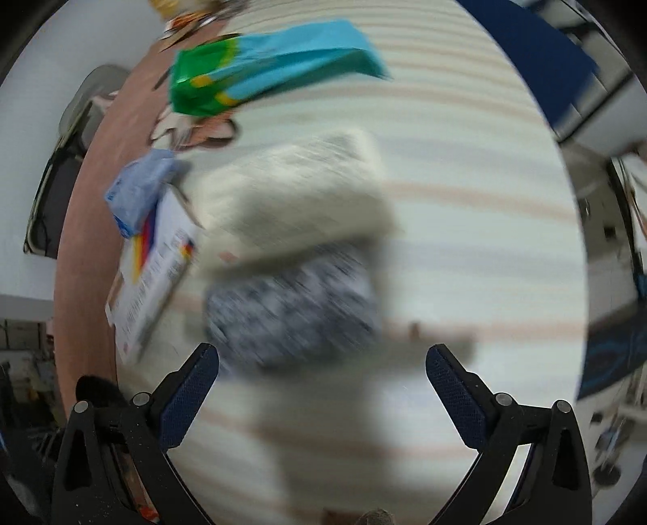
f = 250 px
Distance of point (204, 243) relative to point (291, 330) in m? No need to be exact.
0.08 m
What's farther from the viewpoint: point (425, 444) or point (140, 190)?
point (140, 190)
How much distance separates the camera from point (204, 243) in m? No need to be exact.
0.15 m
Q: distance between point (372, 64) and point (453, 190) in m? No need to be exact.
0.12 m
What's the depth to point (412, 310) in m? No need to be exact.
0.13 m
Depth of point (372, 64) from the viewer in m? No need to be exact.
0.14 m
